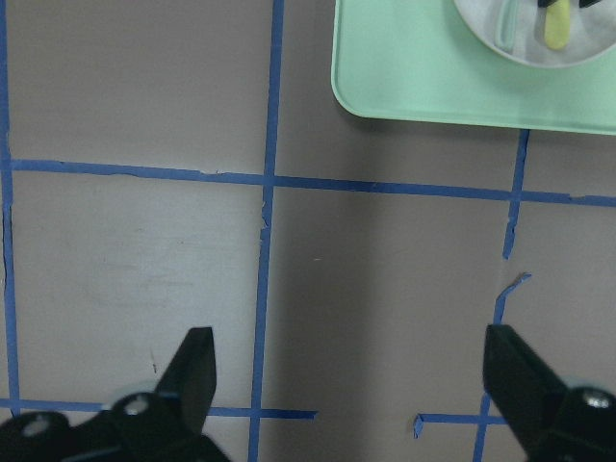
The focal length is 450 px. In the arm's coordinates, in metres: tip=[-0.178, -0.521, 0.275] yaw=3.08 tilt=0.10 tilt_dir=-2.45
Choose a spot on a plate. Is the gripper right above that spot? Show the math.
Plate: pixel (510, 26)
Going straight down, the gripper lands at: (313, 231)
Offset right in the picture ≈ 0.179 m
Offset up in the picture ≈ 0.181 m
Picture right, in the arm's axes = (cos(yaw), sin(yaw)) = (cos(3.08), sin(3.08)) = (-0.998, 0.062)
Picture up, in the arm's axes = (-sin(yaw), cos(yaw)) = (-0.062, -0.998)
Move = offset right × picture right + offset up × picture up = 0.179 × (-0.998, 0.062) + 0.181 × (-0.062, -0.998) = (-0.190, -0.170) m
Goal = tip + move = (-0.178, -0.521) + (-0.190, -0.170) = (-0.368, -0.691) m
Distance to move = √((-0.190)² + (-0.170)²) = 0.255 m
Lined up (within 0.02 m)? 0.255 ≥ 0.02, so no
